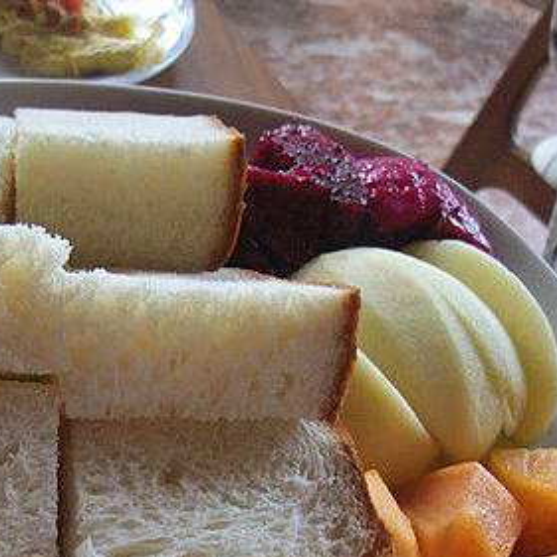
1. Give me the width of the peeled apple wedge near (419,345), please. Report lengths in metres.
0.024m.
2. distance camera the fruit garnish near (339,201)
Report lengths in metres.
0.489m.
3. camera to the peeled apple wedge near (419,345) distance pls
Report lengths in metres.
0.448m.
